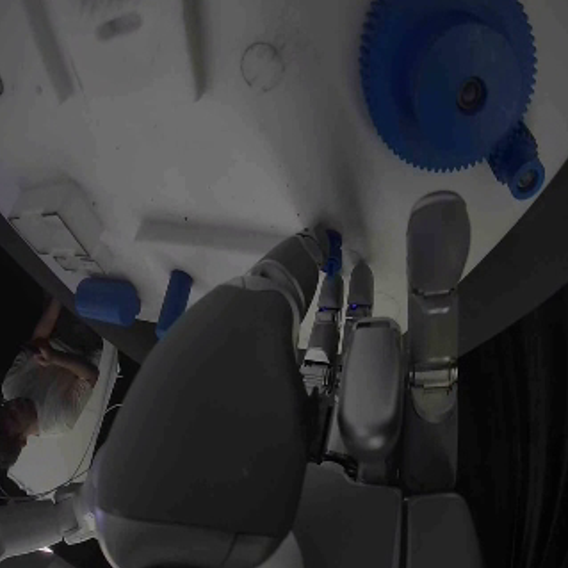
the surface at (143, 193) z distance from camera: 0.12m
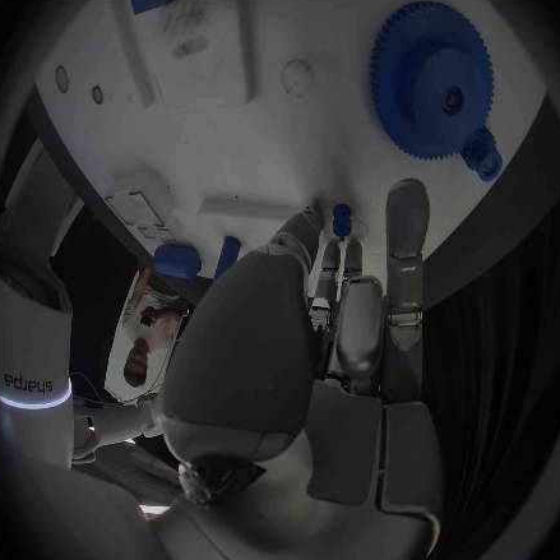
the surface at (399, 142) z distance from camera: 0.06m
